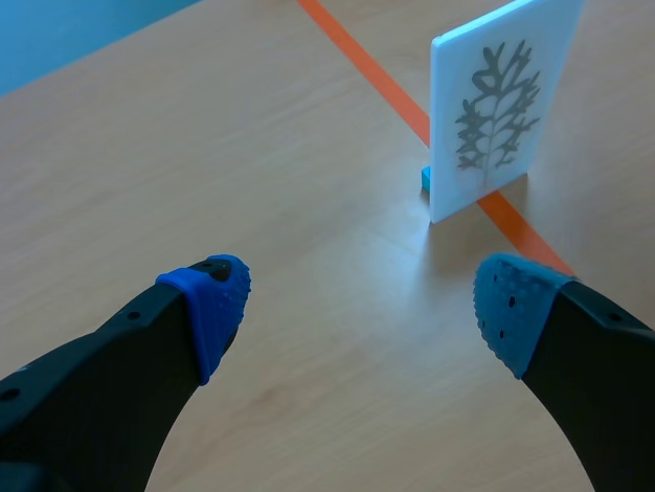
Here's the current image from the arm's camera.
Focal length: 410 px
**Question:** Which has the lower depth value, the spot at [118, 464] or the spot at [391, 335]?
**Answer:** The spot at [118, 464].

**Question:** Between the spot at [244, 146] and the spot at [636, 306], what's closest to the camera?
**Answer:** The spot at [636, 306].

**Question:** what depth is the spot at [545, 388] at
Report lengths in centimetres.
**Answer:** 10.0 centimeters.

